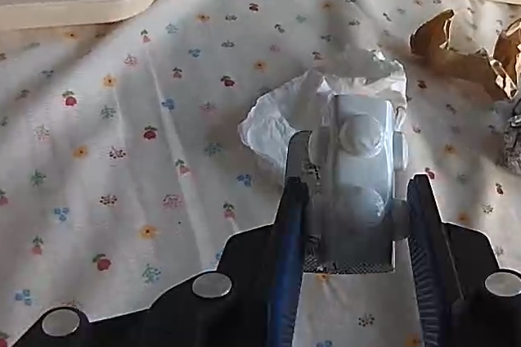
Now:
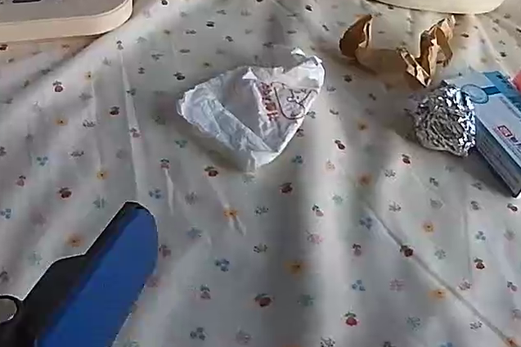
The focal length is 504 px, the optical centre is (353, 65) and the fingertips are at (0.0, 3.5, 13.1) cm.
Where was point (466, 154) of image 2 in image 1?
out of view
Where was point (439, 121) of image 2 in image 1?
out of view
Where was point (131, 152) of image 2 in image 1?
[182, 197]
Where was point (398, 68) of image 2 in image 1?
[480, 75]
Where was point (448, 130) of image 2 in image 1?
out of view
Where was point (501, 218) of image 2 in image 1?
out of view
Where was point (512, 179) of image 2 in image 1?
out of view
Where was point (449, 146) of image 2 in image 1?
out of view
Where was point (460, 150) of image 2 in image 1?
out of view
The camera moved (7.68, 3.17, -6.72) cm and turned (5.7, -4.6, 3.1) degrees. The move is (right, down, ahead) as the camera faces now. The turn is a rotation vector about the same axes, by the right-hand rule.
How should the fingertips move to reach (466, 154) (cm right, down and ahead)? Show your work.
Same point in image 1: out of view, so can't triangulate
Depth by eye ≈ 33.1 cm
Right of the camera ≈ 7.7 cm
Down from the camera ≈ 6.0 cm
Offset = (right, down, depth) - fingertips = (7.7, 6.0, 33.1) - (0.0, 3.5, 13.1) = (7.7, 2.5, 20.0) cm
Is that point where the fingertips would close? no
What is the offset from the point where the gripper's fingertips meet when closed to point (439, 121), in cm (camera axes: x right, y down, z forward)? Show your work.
Same point in image 1: out of view, so can't triangulate
Depth by eye ≈ 32.8 cm
Right of the camera = (x - centre x) * depth / focal length = (439 - 353) * 32.8 / 504 = 5.6 cm
Down from the camera = (y - centre y) * depth / focal length = (121 - 65) * 32.8 / 504 = 3.6 cm
Offset = (right, down, depth) - fingertips = (5.6, 3.6, 32.8) - (0.0, 3.5, 13.1) = (5.6, 0.1, 19.7) cm
Is that point where the fingertips would close? no
